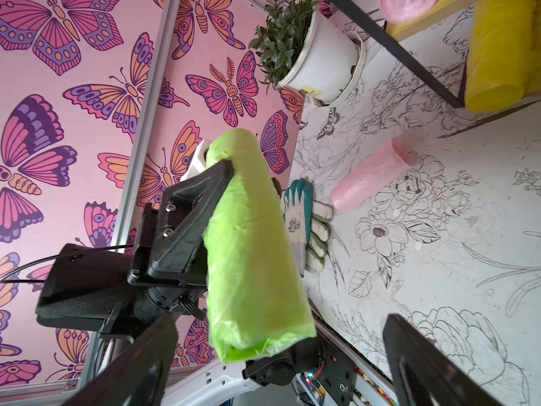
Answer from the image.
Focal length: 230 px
Width of the loose pink roll at <371, 179> greater than 0.85 in?
yes
From where this photo was taken, how far away is the green roll at <254, 246>?
Looks like 4.8 in.
